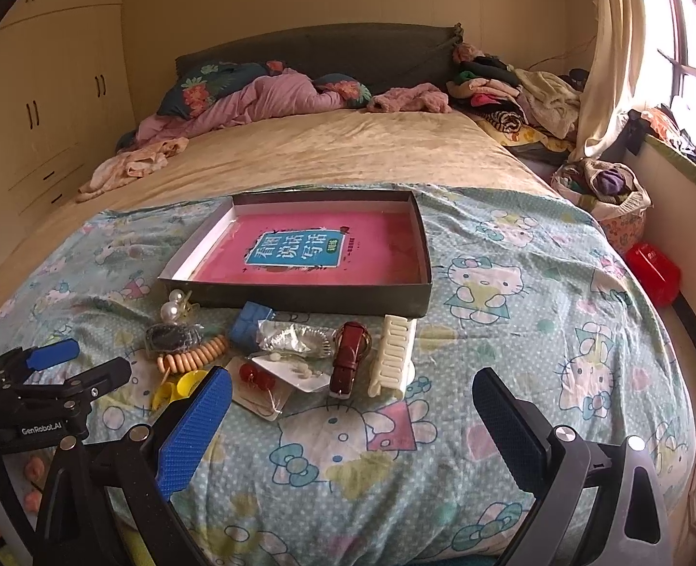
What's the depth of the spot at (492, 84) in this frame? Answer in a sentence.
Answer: It's 1220 millimeters away.
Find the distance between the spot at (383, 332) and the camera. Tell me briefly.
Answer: Roughly 239 millimeters from the viewpoint.
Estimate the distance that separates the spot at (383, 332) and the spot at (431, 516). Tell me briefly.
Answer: Just about 151 millimeters.
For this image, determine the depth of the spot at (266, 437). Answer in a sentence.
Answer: Its depth is about 204 millimeters.
